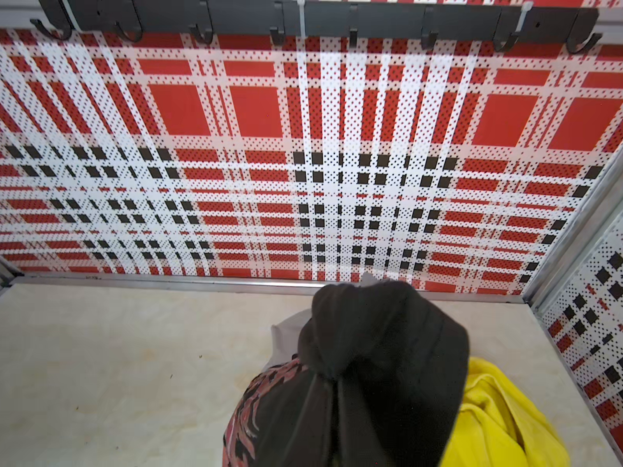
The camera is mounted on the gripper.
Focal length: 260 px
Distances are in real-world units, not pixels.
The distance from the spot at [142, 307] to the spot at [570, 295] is 85.4 centimeters.
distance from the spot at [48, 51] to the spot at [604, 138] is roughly 78.5 centimeters
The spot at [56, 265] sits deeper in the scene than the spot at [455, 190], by 24.6 centimeters.
